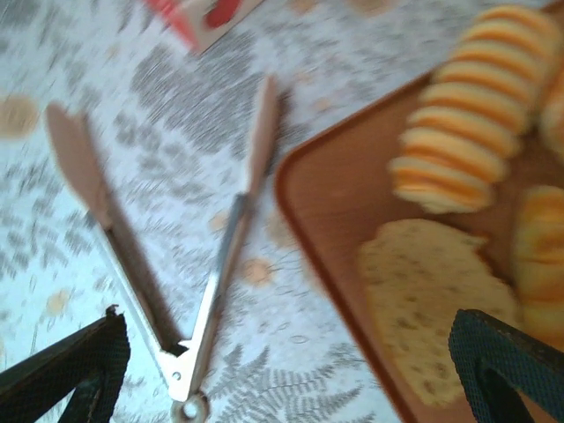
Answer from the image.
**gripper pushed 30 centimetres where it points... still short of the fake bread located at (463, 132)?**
no

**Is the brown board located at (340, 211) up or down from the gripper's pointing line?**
To aim directly at the brown board located at (340, 211), the end effector must shift, in its own frame, down.

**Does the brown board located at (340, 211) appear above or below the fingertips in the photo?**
In the photo, the brown board located at (340, 211) is above the fingertips.

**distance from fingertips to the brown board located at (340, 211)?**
Measured at the fingertips, my distance to the brown board located at (340, 211) is 6.1 inches.

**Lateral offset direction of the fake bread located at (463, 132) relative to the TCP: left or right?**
Measured against the claw, the fake bread located at (463, 132) lies right.

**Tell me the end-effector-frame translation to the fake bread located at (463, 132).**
The TCP reaches the fake bread located at (463, 132) after a tool-frame translation of 4.3 inches to the right, 0.9 inches up and 5.5 inches forward.

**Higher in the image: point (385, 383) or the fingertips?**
In the image, the fingertips appear higher than point (385, 383).

